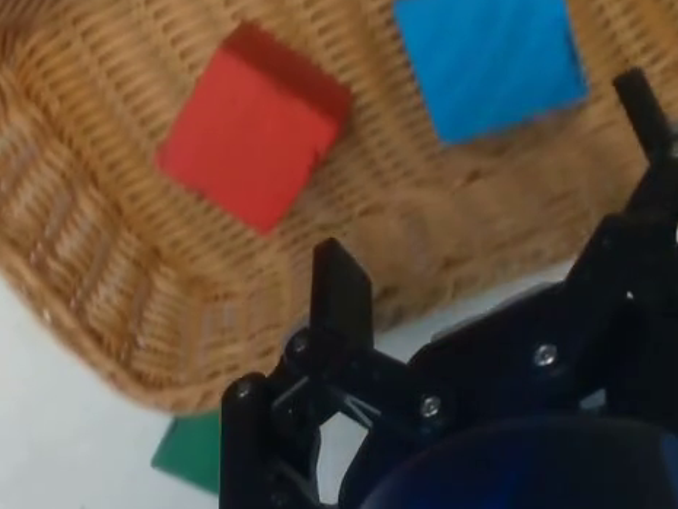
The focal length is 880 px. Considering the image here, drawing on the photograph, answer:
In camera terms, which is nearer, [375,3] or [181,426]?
[375,3]

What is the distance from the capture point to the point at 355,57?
1.112ft

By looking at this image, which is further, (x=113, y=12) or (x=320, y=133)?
(x=113, y=12)

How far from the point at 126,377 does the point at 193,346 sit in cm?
3.1

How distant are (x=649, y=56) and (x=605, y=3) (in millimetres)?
26

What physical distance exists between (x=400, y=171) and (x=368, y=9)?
64 mm

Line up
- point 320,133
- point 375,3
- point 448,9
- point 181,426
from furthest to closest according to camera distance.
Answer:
1. point 181,426
2. point 375,3
3. point 320,133
4. point 448,9

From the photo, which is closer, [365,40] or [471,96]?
[471,96]

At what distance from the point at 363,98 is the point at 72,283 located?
0.136 m

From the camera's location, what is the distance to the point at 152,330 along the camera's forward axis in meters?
0.375

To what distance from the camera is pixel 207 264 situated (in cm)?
38.5

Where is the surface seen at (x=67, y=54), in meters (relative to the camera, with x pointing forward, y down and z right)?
(0.352, -0.077, -0.105)

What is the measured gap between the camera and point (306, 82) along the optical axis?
0.313m

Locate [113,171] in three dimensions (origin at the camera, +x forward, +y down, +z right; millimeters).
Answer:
(370, -34, -93)

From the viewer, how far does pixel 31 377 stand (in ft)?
1.443

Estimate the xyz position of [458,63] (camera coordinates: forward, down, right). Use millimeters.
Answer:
(276, -58, 37)

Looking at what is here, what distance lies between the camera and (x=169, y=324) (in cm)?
38.0

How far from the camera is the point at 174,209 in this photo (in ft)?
1.231

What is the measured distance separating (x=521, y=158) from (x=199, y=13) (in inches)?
5.25

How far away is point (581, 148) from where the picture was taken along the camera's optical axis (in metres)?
0.331

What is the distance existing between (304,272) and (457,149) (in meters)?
0.080

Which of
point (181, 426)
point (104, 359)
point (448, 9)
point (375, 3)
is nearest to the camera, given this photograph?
point (448, 9)

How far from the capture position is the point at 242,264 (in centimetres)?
38.3
